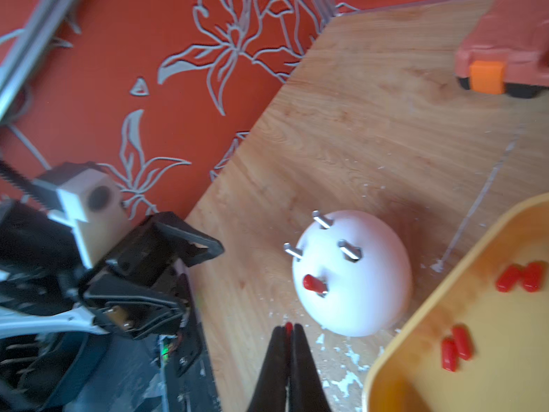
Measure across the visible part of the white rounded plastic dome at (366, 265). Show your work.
Actual size ≈ 11.0 cm
Endpoints: (299, 298), (404, 248)
Apparent size = √((404 − 299)² + (298 − 248)²) = 116 px
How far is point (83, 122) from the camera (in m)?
0.532
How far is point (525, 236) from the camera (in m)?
0.207
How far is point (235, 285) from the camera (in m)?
0.444
